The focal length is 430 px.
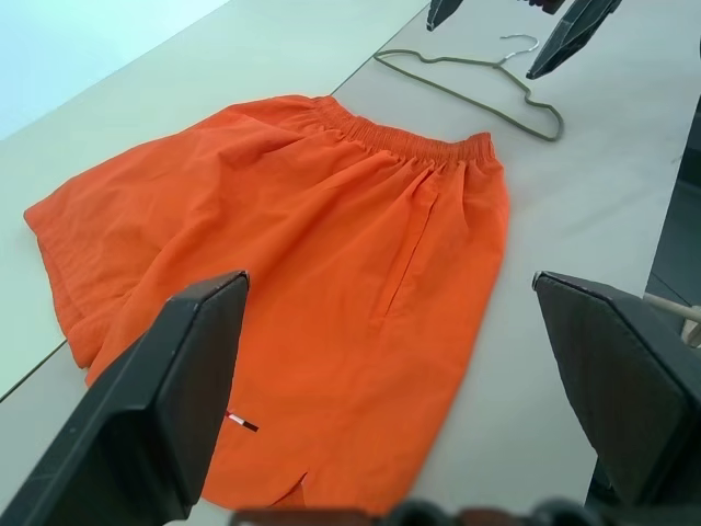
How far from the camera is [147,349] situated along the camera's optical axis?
67 mm

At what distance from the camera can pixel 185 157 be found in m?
0.462

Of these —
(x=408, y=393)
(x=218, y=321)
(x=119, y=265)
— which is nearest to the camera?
(x=218, y=321)

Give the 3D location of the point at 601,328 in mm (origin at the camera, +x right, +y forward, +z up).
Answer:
(45, 78, -12)

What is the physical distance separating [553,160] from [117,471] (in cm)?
45.0

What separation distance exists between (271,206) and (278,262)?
0.073m

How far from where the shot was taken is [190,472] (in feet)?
0.227

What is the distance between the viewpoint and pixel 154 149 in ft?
1.557

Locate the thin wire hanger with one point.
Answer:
(437, 83)

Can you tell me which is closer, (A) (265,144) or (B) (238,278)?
(B) (238,278)

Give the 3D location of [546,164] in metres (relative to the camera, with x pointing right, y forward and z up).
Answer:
(0.189, 0.421, 0.096)

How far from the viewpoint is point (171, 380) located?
0.063 meters

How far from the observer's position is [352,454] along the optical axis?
0.262 m

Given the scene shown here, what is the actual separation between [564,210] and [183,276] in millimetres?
337

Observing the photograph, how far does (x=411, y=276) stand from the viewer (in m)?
0.343

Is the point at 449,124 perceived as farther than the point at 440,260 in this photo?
Yes

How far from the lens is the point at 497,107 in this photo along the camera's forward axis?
1.604 ft

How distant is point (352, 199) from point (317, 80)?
25.5 cm
